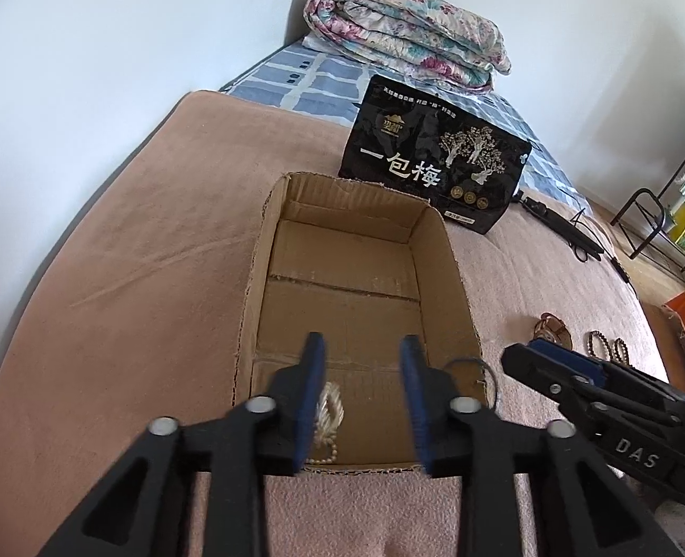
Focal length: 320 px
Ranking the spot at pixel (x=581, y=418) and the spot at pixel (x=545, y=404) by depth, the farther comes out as the spot at pixel (x=545, y=404).
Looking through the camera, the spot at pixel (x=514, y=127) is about 98.8 cm away.
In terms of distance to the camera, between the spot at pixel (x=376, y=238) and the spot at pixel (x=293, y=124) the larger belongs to the spot at pixel (x=293, y=124).
